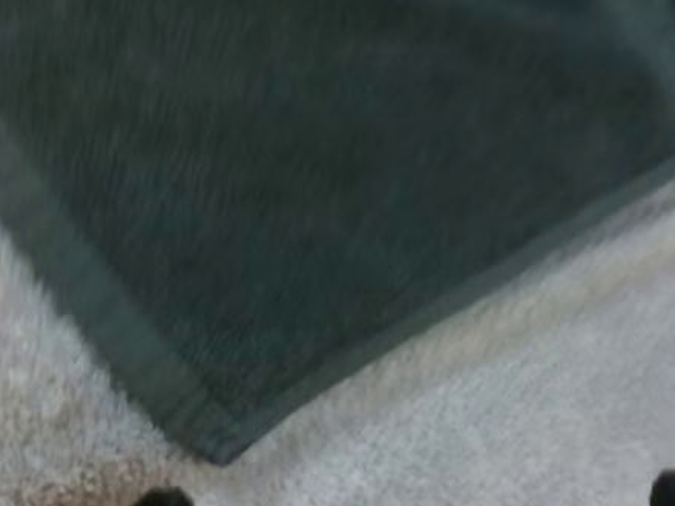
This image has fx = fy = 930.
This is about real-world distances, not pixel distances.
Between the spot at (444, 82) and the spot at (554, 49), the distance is 4.4 cm.
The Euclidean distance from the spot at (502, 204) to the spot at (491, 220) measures 0.7 cm.
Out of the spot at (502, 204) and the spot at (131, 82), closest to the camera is the spot at (131, 82).
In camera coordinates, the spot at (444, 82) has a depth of 28.8 cm.
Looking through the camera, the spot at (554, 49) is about 30.6 cm away.
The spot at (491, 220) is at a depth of 28.6 cm.
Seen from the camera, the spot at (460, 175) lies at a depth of 28.4 cm.
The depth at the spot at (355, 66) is 27.6 cm.
